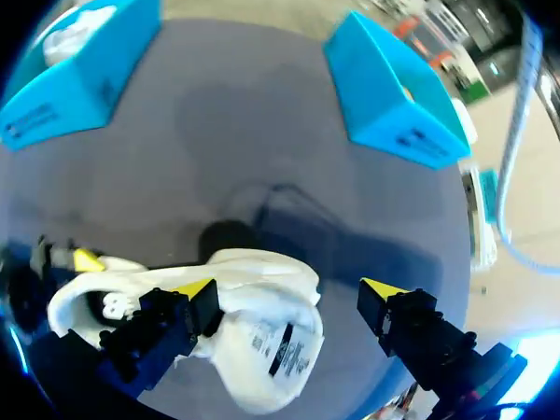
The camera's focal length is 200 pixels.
Is the point at (325,68) out past 33 in from the camera?

No.

depth from camera for the point at (422,165)
(in inches) A rough figure will do.

16 in.

the depth at the point at (247,207) (inches)? A rough figure will do.

10 in.

In this picture, how far from the camera is the point at (383,82) (inches)? A rough figure will do.

9 in.

From where the camera sits, does the point at (407,289) lie nearer than the point at (285,301)?

No.

